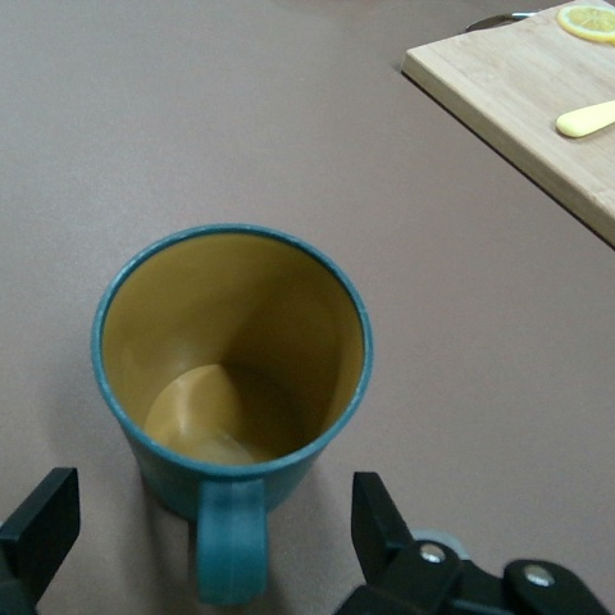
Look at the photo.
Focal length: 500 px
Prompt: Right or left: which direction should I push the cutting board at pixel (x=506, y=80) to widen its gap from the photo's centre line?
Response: right

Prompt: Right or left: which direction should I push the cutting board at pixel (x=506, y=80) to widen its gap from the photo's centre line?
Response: right

